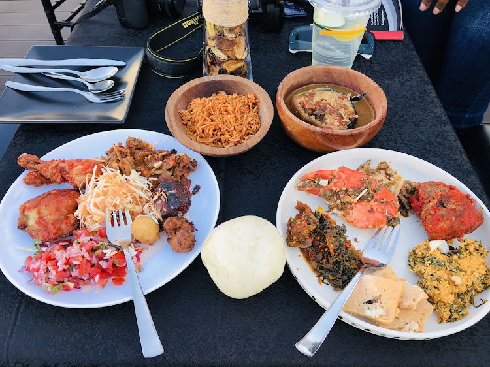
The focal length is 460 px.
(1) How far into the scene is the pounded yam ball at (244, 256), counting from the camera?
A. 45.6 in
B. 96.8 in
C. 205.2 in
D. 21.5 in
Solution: D
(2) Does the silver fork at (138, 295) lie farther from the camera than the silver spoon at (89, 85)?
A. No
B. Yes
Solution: A
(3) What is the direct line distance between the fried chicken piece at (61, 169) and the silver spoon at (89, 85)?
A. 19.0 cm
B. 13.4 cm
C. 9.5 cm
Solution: A
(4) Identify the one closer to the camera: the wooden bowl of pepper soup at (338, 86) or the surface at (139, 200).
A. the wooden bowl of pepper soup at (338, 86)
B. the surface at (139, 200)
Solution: B
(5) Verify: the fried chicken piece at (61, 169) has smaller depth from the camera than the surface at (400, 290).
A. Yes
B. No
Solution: B
